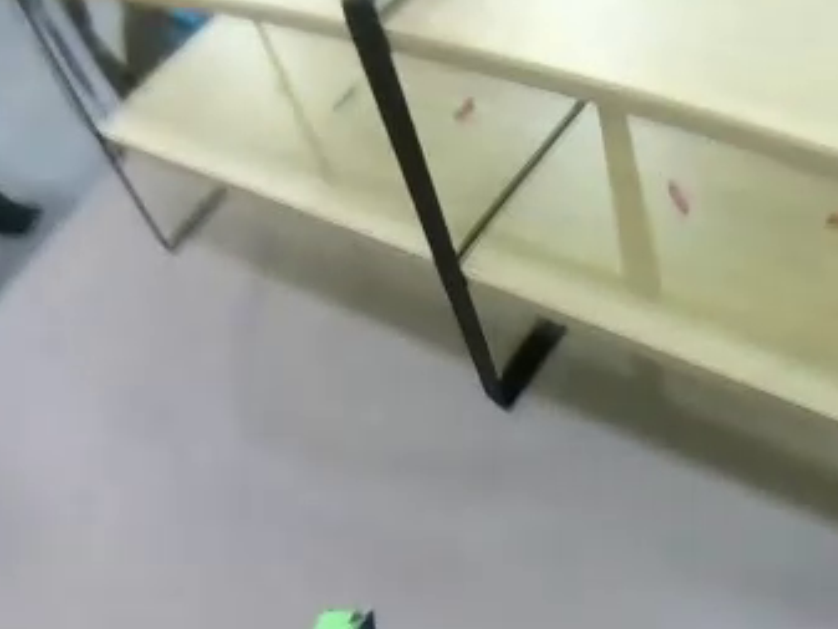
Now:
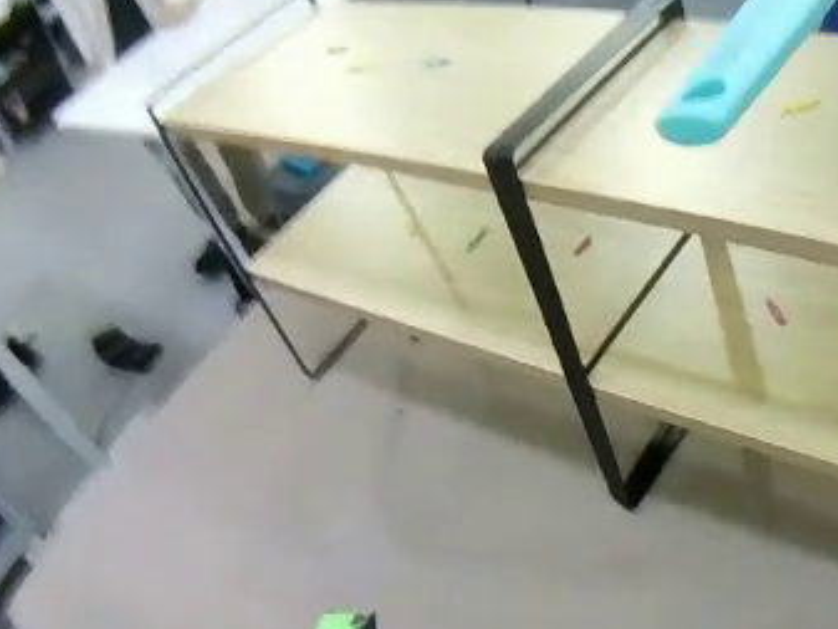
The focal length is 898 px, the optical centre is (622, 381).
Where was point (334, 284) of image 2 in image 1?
[190, 148]
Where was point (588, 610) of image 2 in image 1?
[454, 519]
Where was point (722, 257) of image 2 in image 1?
[620, 131]
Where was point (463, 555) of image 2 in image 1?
[321, 452]
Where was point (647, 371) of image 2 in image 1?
[529, 259]
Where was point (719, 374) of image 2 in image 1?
[610, 266]
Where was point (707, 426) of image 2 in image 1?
[596, 328]
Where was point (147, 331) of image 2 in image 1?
[27, 193]
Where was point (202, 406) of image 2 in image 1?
[55, 280]
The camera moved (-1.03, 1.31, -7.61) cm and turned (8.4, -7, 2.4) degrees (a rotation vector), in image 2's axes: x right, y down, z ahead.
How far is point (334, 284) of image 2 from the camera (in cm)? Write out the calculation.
In image 1: (190, 148)
Lens distortion: too large to triangulate
Depth by eye ≈ 78.5 cm
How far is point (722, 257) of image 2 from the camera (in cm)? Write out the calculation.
In image 1: (620, 131)
Lens distortion: small
Without the rotation = (620, 131) rotated by (-8.4, 7, -2.4) degrees = (721, 265)
Parallax in y = 265 - 257 = 8 px, too small to triangulate
Depth by eye ≈ 68.8 cm
